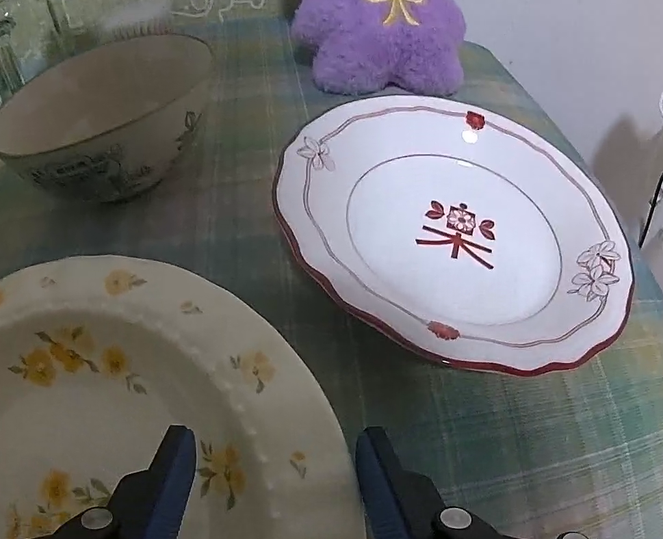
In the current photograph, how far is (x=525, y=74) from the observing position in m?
0.45

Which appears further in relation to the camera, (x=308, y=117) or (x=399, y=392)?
(x=308, y=117)

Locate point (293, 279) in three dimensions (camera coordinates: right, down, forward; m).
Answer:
(-0.017, 0.004, 0.188)

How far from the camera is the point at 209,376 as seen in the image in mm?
123

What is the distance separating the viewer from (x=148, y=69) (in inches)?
8.41

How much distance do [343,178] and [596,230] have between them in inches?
5.35

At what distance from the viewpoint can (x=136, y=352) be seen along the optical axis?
13.5 centimetres

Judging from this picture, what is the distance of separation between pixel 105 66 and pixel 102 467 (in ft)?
0.74

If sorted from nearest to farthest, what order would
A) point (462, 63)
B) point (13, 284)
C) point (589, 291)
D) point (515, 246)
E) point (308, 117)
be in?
point (13, 284)
point (589, 291)
point (515, 246)
point (308, 117)
point (462, 63)

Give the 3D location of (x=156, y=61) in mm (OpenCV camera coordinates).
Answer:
(-97, -127, 212)

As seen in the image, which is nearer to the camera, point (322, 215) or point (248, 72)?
point (322, 215)

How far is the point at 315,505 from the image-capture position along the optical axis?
0.10m

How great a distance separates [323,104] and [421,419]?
0.22 m

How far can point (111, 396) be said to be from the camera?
13.5 centimetres

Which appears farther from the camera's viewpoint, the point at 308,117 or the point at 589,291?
the point at 308,117

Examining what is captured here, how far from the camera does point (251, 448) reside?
0.11m

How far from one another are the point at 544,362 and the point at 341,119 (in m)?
0.16

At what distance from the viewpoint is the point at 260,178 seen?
230 millimetres

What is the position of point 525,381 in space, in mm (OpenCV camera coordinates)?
(85, 45, 164)

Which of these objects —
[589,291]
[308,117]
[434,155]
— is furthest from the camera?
[308,117]

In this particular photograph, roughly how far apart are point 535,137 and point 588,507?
0.20 m

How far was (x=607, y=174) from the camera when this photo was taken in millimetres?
586

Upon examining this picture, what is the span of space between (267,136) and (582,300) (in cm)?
20.1
